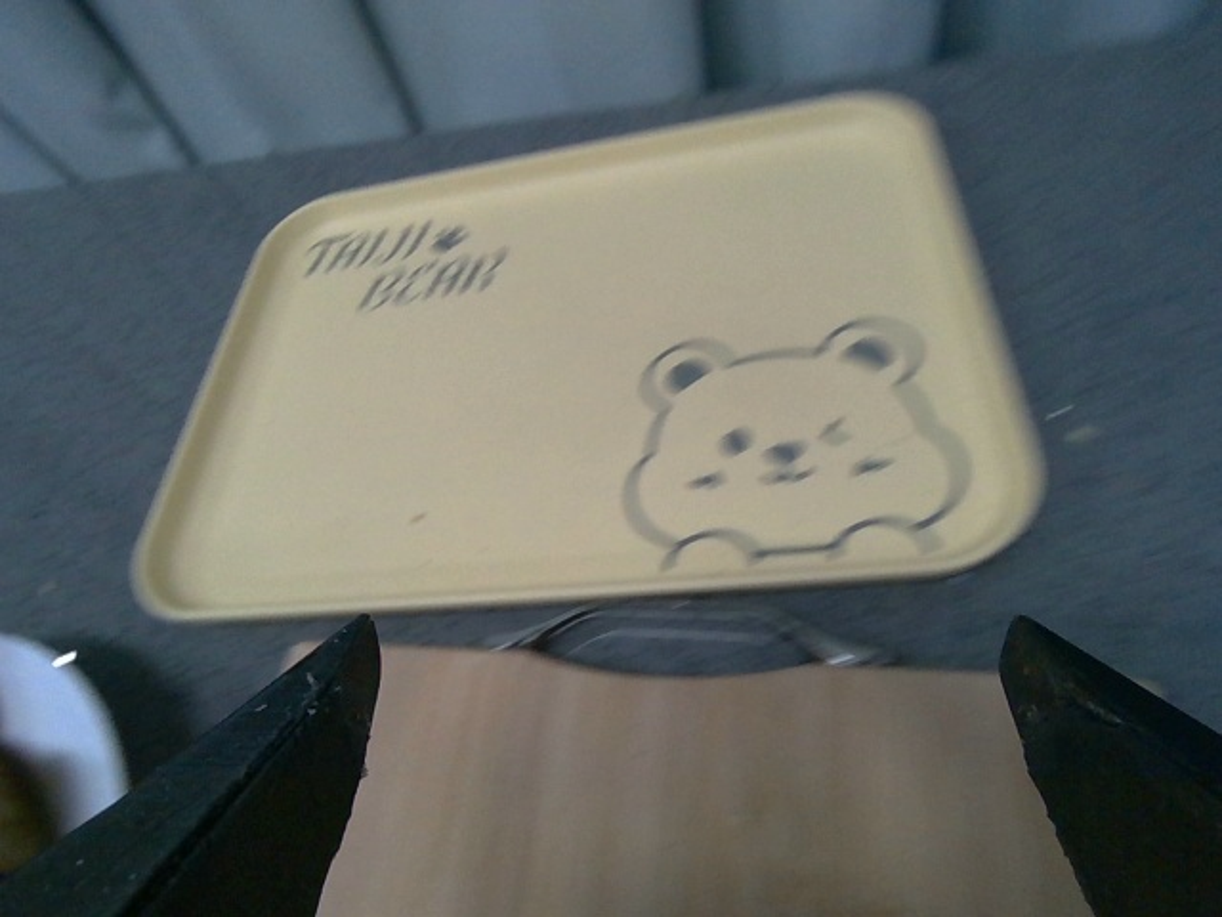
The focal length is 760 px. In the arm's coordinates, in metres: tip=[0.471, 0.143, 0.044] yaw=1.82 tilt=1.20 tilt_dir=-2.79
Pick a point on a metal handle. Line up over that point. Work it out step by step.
Metal handle: pixel (671, 629)
Spot straight below the gripper: (751, 822)
Error right in the picture ≈ -0.019 m
Error up in the picture ≈ 0.055 m
Picture right, in the arm's axes = (cos(yaw), sin(yaw)) = (cos(1.82), sin(1.82)) = (-0.247, 0.969)
Picture up, in the arm's axes = (-sin(yaw), cos(yaw)) = (-0.969, -0.247)
Move = error right × picture right + error up × picture up = -0.019 × (-0.247, 0.969) + 0.055 × (-0.969, -0.247) = (-0.049, -0.032) m
New position = tip + move = (0.471, 0.143) + (-0.049, -0.032) = (0.422, 0.111) m
Length of the move = √((-0.049)² + (-0.032)²) = 0.059 m
Lined up before the move (within 0.02 m)? 0.059 ≥ 0.02, so no
